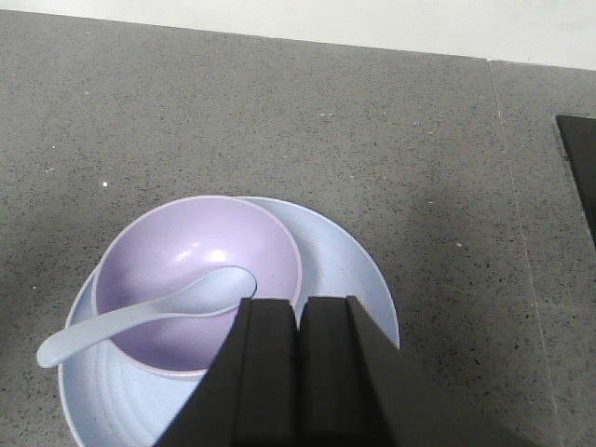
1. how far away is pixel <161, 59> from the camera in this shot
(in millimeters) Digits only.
558
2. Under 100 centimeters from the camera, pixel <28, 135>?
Yes.
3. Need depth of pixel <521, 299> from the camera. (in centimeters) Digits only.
36.1
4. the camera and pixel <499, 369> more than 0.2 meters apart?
Yes.
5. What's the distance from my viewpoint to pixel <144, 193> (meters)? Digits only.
0.421
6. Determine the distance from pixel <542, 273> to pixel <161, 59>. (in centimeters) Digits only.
46.6
